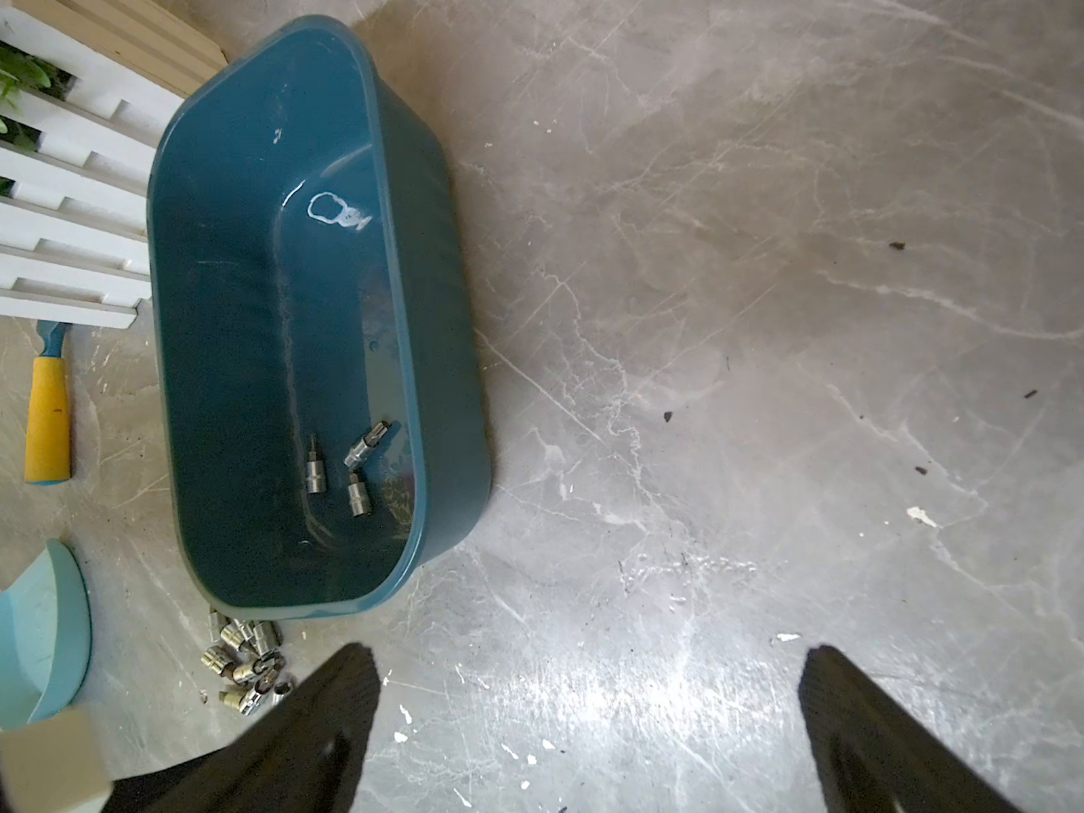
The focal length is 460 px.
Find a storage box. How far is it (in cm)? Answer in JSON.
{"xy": [224, 282], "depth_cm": 27.3}
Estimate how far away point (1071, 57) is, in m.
0.159
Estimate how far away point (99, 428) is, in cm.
39.1
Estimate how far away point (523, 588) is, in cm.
23.6
